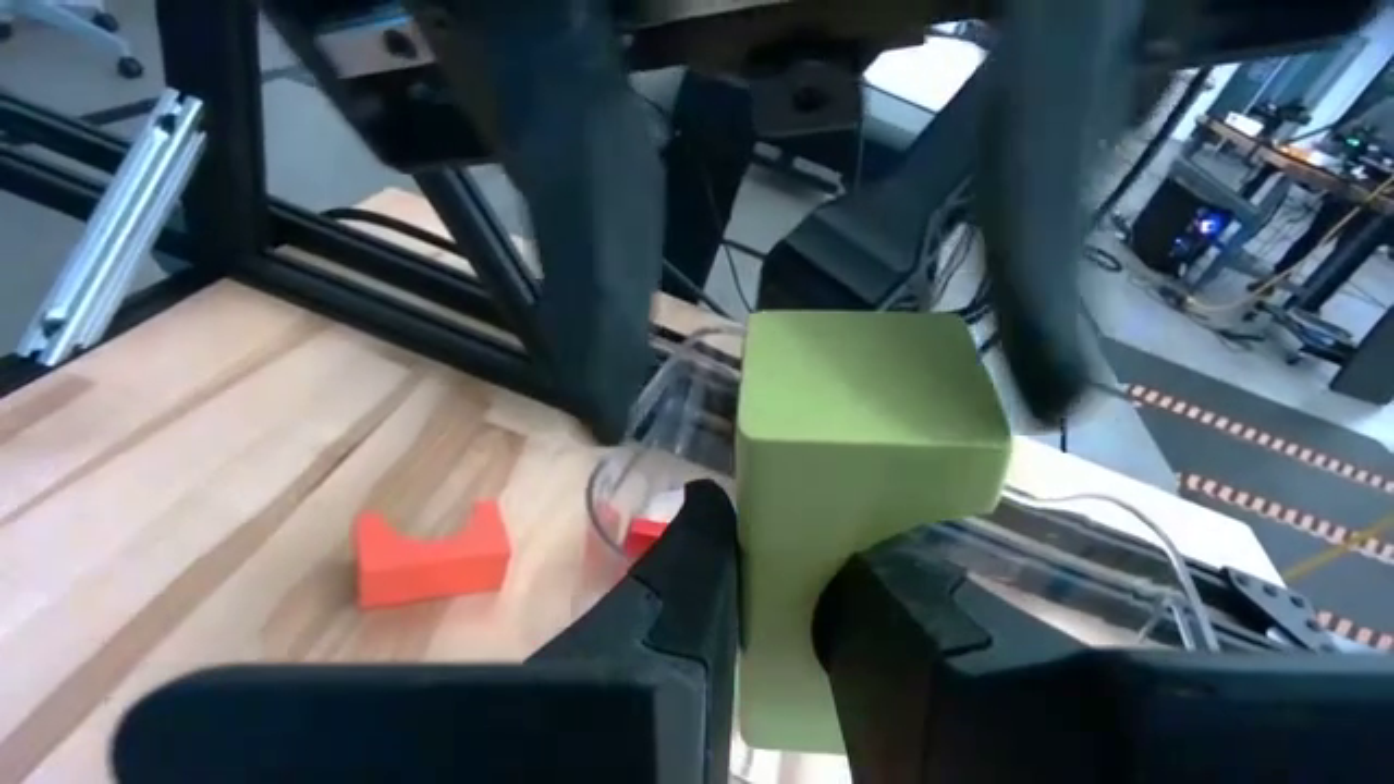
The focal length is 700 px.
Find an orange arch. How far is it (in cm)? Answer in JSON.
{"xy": [432, 552], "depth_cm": 29.3}
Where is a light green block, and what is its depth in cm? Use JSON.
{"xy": [863, 445], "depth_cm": 7.4}
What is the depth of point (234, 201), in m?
0.40
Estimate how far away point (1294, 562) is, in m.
2.29
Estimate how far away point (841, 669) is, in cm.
8.5
